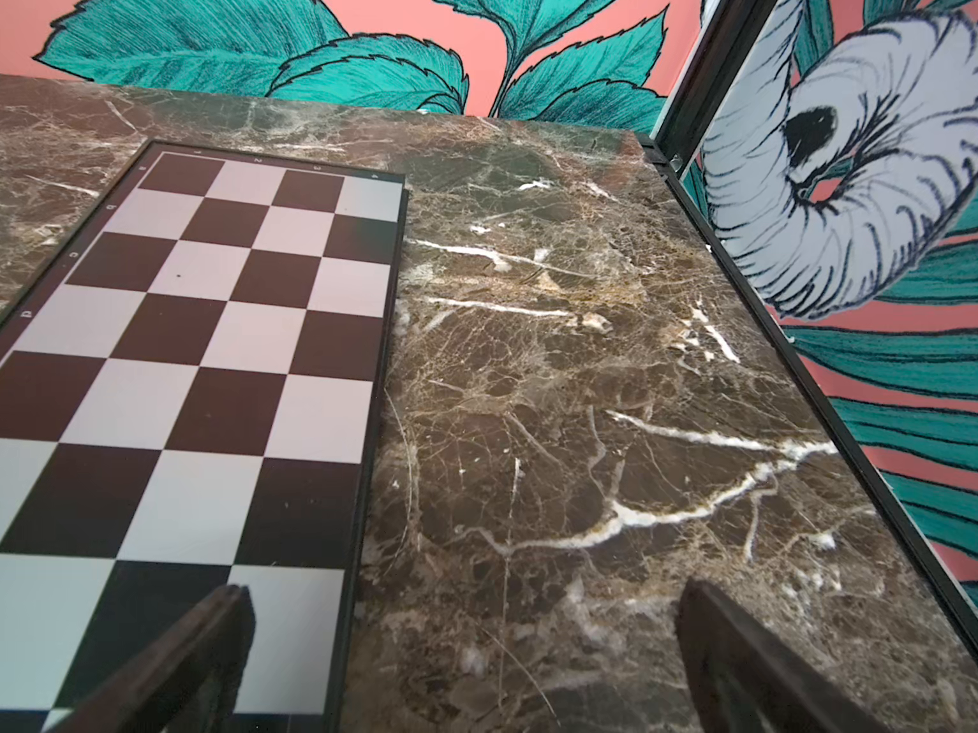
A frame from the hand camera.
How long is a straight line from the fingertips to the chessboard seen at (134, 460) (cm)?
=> 11.4 cm
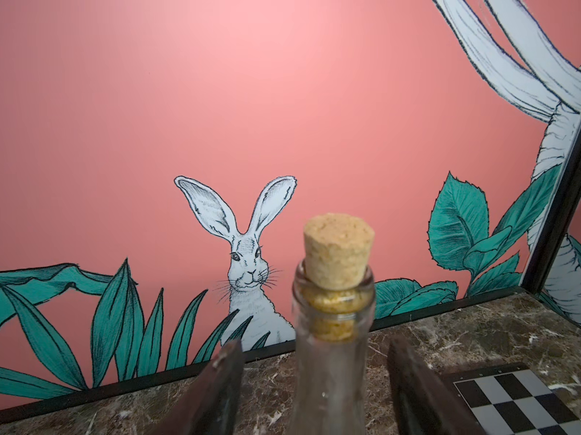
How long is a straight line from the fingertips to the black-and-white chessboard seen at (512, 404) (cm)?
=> 39.6 cm
